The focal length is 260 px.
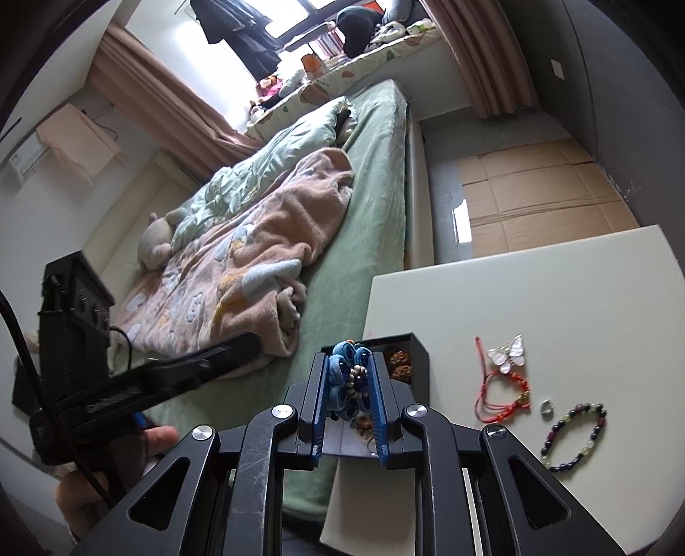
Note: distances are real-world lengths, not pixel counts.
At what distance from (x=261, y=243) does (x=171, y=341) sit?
0.36 meters

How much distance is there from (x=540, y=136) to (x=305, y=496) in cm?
159.1

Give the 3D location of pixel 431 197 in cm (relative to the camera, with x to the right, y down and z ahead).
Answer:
(38.1, -43.2, 108.2)

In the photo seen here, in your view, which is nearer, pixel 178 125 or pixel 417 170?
pixel 417 170

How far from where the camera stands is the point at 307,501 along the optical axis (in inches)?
9.45

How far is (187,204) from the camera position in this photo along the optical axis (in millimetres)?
1412

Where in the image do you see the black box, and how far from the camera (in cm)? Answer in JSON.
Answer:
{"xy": [418, 357], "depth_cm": 23.1}

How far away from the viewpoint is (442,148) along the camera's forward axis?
1.24 metres

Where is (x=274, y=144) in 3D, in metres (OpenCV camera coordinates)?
(-0.280, -0.583, 0.883)

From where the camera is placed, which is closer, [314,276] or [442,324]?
[442,324]

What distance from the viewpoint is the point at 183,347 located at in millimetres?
496

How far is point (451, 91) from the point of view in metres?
1.14

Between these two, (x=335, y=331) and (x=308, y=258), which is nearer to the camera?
(x=335, y=331)

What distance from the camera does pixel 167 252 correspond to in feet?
3.84

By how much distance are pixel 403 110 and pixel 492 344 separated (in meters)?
1.13

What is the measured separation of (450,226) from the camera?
3.084ft

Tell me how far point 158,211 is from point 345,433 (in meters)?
2.33

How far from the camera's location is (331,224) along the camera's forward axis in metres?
0.49
